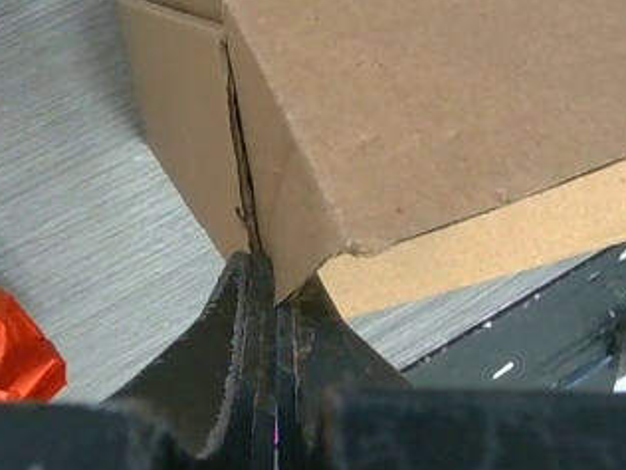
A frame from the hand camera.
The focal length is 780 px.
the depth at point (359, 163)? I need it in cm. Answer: 12.2 cm
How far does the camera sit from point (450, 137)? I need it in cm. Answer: 13.1 cm
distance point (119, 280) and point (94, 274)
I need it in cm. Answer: 1.1 cm
